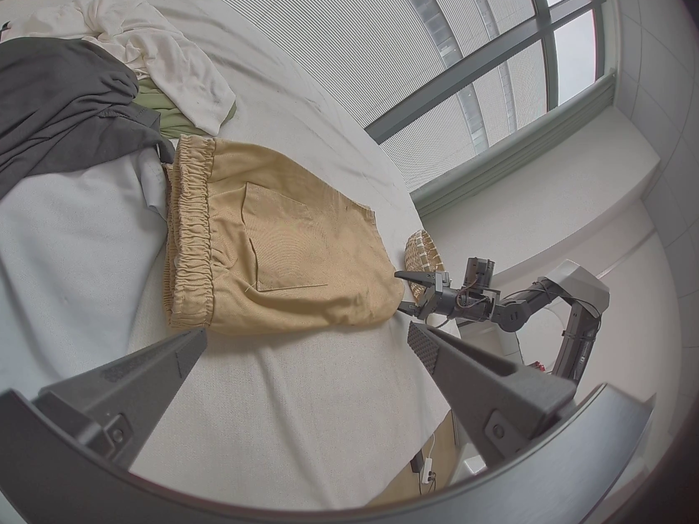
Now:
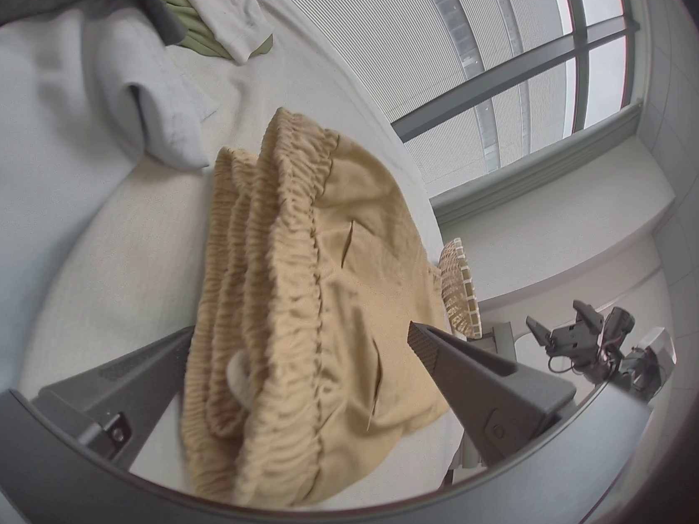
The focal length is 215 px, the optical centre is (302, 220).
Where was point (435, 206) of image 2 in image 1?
[426, 192]
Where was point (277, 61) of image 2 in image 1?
[241, 121]
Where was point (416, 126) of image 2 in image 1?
[400, 119]
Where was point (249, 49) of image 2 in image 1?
[219, 122]
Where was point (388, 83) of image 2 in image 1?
[367, 83]
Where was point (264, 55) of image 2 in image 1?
[230, 120]
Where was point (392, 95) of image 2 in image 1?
[372, 94]
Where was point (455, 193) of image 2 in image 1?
[447, 179]
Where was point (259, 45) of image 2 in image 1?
[225, 116]
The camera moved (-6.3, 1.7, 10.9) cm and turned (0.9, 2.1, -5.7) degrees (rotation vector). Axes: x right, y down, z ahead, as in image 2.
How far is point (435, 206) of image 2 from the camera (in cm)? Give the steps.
Same point in image 1: (426, 192)
Lens distortion: too large to triangulate
Depth by eye ≈ 152.8 cm
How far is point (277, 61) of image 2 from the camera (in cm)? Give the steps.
Same point in image 1: (241, 121)
Lens distortion: too large to triangulate
Depth by eye ≈ 22.4 cm
